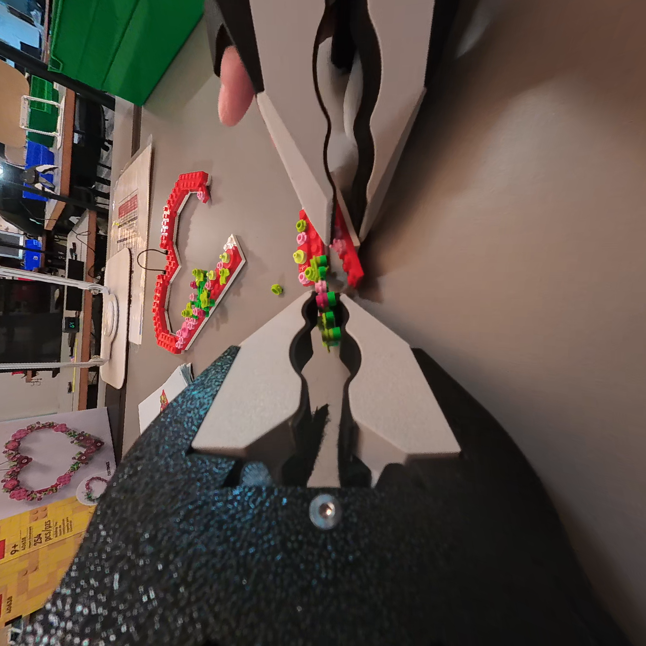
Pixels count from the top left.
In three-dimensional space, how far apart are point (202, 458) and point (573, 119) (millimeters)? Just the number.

154

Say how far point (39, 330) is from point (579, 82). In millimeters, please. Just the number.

3051

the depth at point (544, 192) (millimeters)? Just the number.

97

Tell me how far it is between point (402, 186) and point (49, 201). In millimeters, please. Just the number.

2251

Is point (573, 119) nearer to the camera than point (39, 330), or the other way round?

point (573, 119)

